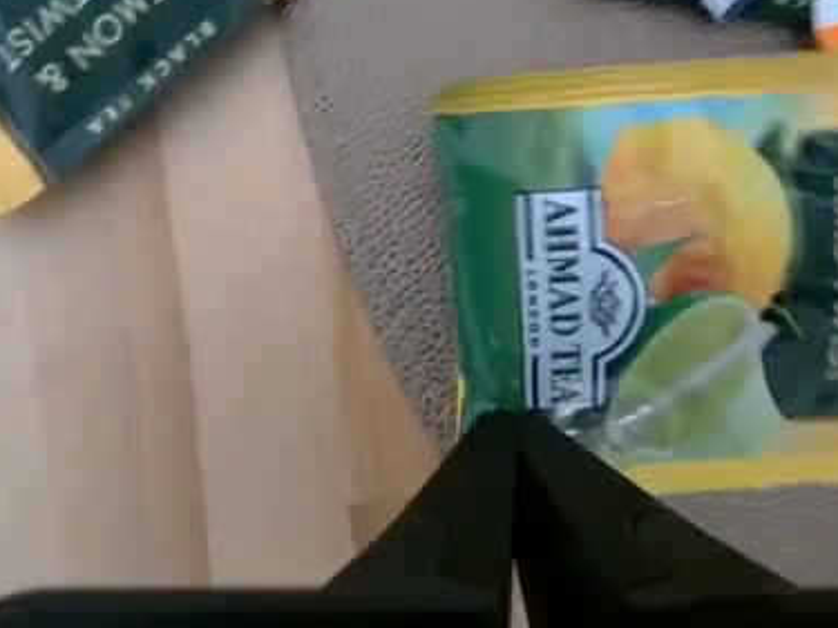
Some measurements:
Q: In the image from the wrist camera, what shift lines the gripper up on the yellow lemon-lime packet located at (707,284) (inches)?
A: 1.0 to the right and 1.0 up
